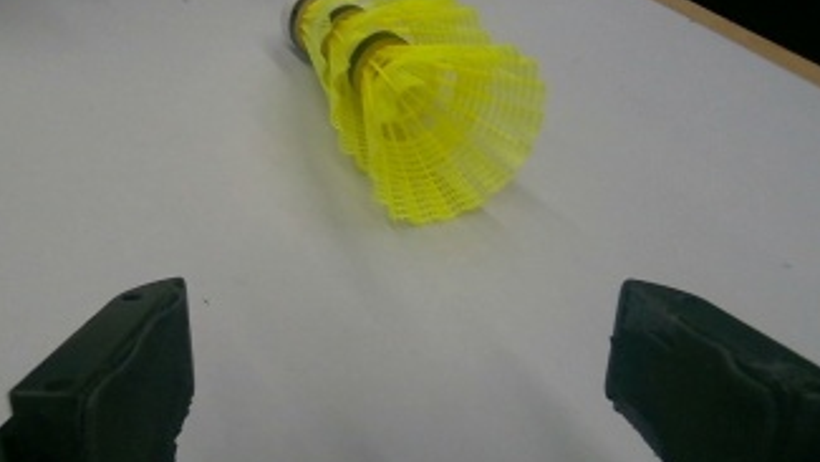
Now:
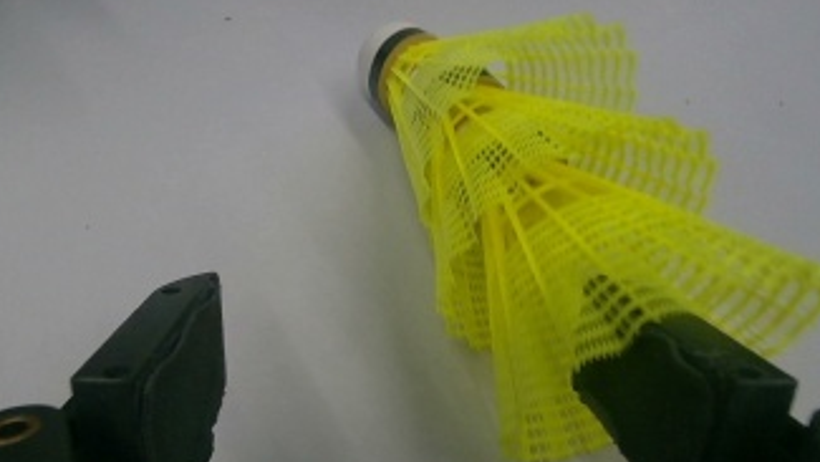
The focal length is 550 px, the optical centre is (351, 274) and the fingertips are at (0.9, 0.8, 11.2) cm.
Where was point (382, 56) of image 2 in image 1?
[295, 13]
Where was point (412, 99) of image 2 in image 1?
[318, 34]
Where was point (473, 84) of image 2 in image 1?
[354, 16]
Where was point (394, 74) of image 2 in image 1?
[304, 21]
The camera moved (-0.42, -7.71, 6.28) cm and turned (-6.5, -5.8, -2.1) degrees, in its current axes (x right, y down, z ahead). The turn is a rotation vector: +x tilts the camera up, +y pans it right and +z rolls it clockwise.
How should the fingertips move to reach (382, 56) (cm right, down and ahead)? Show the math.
Match in image 1: (295, 13)
Lens distortion: small
With the camera's turn undone = (295, 13) rotated by (6.5, 5.8, 2.1) degrees = (360, -68)
Shift in y = -68 − 56 = -124 px
Pixels from centre = -68 − 274 = -342 px
Depth = (focal length × move down − pixels from centre × move ahead) ÷ shift = (550 × (-7.71) − (-342) × 6.28) ÷ (-124) = (-4240.5 − (-2147.76)) ÷ (-124) = -2092.74 ÷ (-124) = 16.9 cm
Right of the camera = (x − centre x) × depth ÷ focal length = (382 − 351) × 16.9 ÷ 550 = 1.0 cm
Down from the camera = (y − centre y) × depth ÷ focal length = (56 − 274) × 16.9 ÷ 550 = -6.7 cm
From the fingertips = (right, down, depth) − fingertips = (1.0, -6.7, 16.9) − (0.9, 0.8, 11.2) = (0.1, -7.5, 5.7) cm
Would closing now pinch that exact spot? no
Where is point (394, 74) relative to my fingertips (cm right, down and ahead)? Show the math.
Match in image 1: (304, 21)
Lens distortion: small
With the camera's turn undone = (304, 21) rotated by (6.5, 5.8, 2.1) degrees = (370, -59)
Shift in y = -59 − 74 = -133 px
Pixels from centre = -59 − 274 = -333 px
Depth = (focal length × move down − pixels from centre × move ahead) ÷ shift = (550 × (-7.71) − (-333) × 6.28) ÷ (-133) = (-4240.5 − (-2091.24)) ÷ (-133) = -2149.26 ÷ (-133) = 16.2 cm
Right of the camera = (x − centre x) × depth ÷ focal length = (394 − 351) × 16.2 ÷ 550 = 1.3 cm
Down from the camera = (y − centre y) × depth ÷ focal length = (74 − 274) × 16.2 ÷ 550 = -5.9 cm
From the fingertips = (right, down, depth) − fingertips = (1.3, -5.9, 16.2) − (0.9, 0.8, 11.2) = (0.4, -6.7, 5.0) cm
Would closing now pinch that exact spot? no
